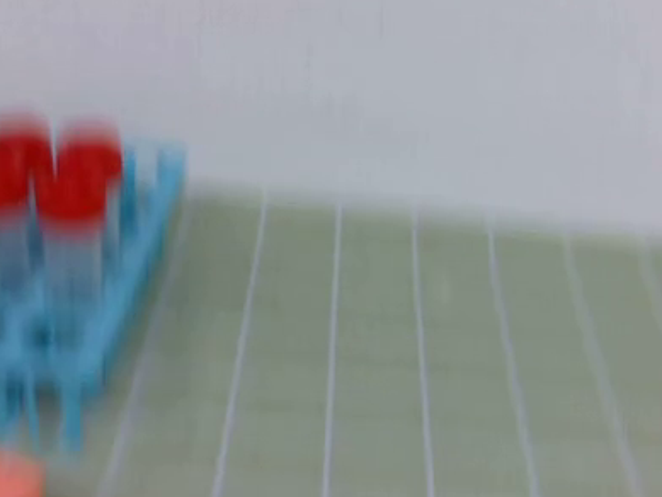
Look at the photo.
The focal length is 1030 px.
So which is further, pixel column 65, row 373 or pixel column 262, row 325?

Pixel column 262, row 325

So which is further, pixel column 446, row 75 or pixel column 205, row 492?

Pixel column 446, row 75

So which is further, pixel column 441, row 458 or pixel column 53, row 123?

Pixel column 53, row 123

